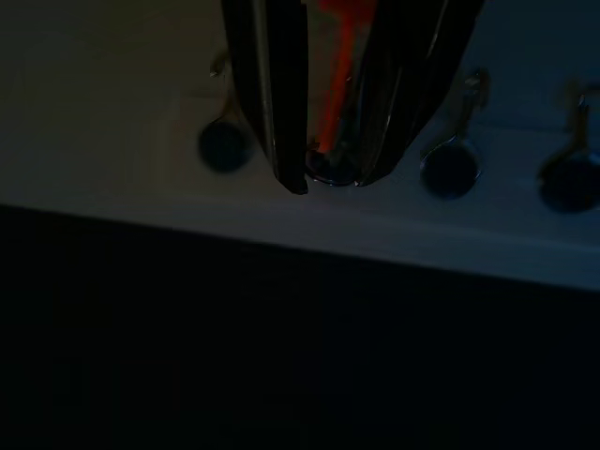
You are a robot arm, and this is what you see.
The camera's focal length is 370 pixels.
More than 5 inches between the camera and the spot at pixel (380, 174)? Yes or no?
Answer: no
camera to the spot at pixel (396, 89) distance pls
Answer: approximately 0.073 meters
